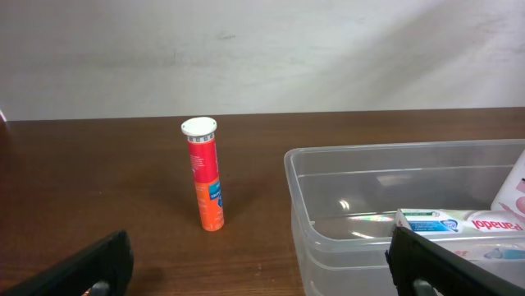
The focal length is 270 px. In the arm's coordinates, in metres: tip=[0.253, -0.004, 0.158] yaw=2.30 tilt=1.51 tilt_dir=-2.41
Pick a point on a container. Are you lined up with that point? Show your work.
Container: pixel (354, 182)
Where the gripper would land if it went straight down: below the image
Error right in the image ~ 0.109 m
Error up in the image ~ 0.188 m
Image right, in the arm's axes = (cos(yaw), sin(yaw)) = (cos(2.30), sin(2.30)) = (-0.666, 0.746)
Image up, in the arm's axes = (-sin(yaw), cos(yaw)) = (-0.746, -0.666)
Move = error right * image right + error up * image up = 0.109 * (-0.666, 0.746) + 0.188 * (-0.746, -0.666) = (-0.213, -0.044) m
Goal = tip + move = (0.253, -0.004) + (-0.213, -0.044) = (0.040, -0.048) m
Length of the move = sqrt((-0.213)**2 + (-0.044)**2) = 0.217 m
Lined up (within 0.02 m)? 0.217 >= 0.02, so no
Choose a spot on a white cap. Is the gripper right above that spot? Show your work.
White cap: pixel (198, 127)
Where the gripper would land if it went straight down: below the image
Error right in the image ~ -0.064 m
Error up in the image ~ 0.173 m
Image right, in the arm's axes = (cos(yaw), sin(yaw)) = (cos(2.30), sin(2.30)) = (-0.666, 0.746)
Image up, in the arm's axes = (-sin(yaw), cos(yaw)) = (-0.746, -0.666)
Move = error right * image right + error up * image up = -0.064 * (-0.666, 0.746) + 0.173 * (-0.746, -0.666) = (-0.086, -0.163) m
Goal = tip + move = (0.253, -0.004) + (-0.086, -0.163) = (0.167, -0.167) m
Length of the move = sqrt((-0.086)**2 + (-0.163)**2) = 0.184 m
Lined up (within 0.02 m)? 0.184 >= 0.02, so no
